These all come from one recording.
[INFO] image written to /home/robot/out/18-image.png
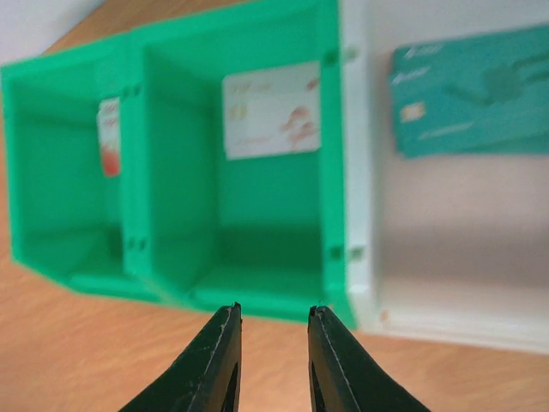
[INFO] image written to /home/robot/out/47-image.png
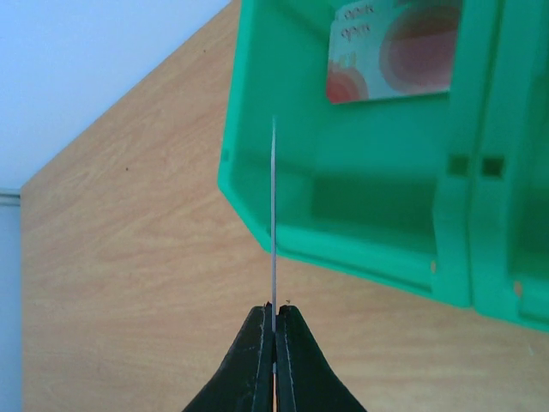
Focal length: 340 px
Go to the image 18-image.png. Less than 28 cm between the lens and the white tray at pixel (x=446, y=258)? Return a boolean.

True

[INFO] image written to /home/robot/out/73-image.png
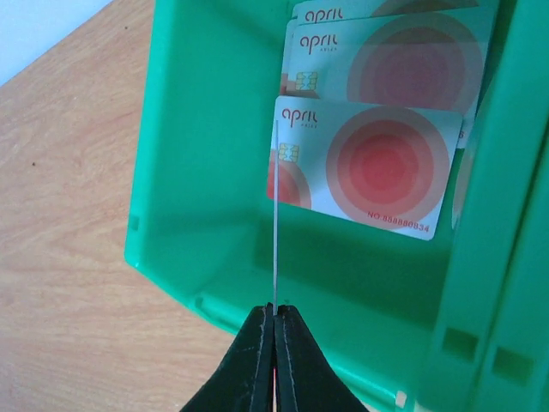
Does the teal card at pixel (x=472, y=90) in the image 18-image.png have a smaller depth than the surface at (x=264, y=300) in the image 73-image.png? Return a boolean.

False

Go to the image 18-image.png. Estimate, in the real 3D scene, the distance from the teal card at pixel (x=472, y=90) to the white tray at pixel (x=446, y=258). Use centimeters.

10.0 cm

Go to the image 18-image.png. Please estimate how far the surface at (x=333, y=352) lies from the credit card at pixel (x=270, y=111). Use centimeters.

19.2 cm

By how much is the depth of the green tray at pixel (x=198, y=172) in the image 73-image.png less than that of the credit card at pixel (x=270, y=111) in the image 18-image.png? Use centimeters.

9.1 cm

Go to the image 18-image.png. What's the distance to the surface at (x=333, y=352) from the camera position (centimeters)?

6.7 cm

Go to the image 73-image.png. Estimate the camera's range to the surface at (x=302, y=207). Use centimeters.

17.3 cm

